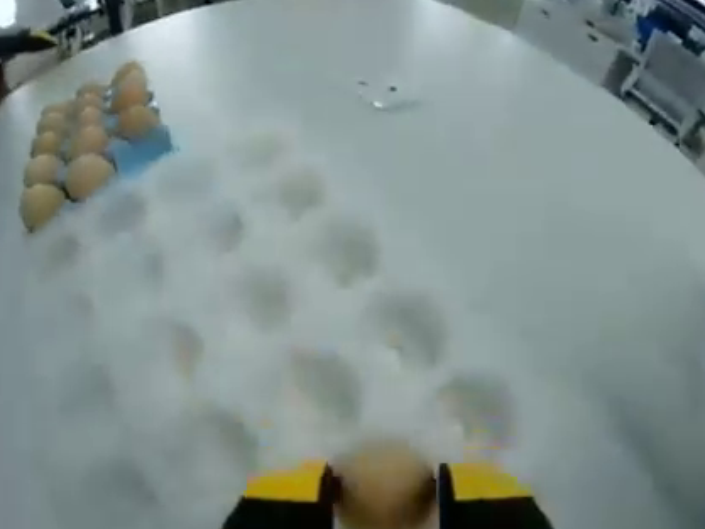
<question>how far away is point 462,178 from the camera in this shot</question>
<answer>Looks like 281 millimeters.</answer>
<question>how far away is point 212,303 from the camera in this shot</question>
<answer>Looks like 159 millimeters.</answer>
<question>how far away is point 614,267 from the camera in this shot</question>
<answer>Looks like 240 millimeters.</answer>
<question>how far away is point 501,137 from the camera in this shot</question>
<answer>Looks like 332 millimeters.</answer>
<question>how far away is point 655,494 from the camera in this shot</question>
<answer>Looks like 128 millimeters.</answer>
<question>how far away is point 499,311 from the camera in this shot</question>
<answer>Looks like 207 millimeters.</answer>
